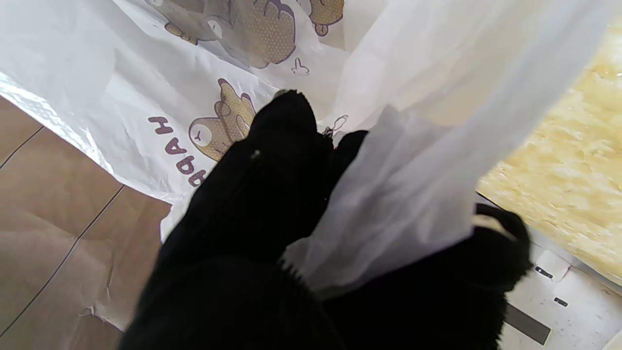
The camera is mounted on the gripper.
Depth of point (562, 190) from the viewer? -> 34.5 centimeters from the camera.
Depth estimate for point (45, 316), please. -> Approximately 42.8 centimeters.
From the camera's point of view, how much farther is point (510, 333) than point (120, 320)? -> Point (510, 333) sits 9.1 centimeters further back.
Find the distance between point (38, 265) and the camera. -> 44.9 centimeters or so.
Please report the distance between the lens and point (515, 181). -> 39.3 centimeters or so.
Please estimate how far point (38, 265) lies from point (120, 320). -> 17.7 centimeters
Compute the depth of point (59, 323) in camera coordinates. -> It's about 42.7 centimeters away.
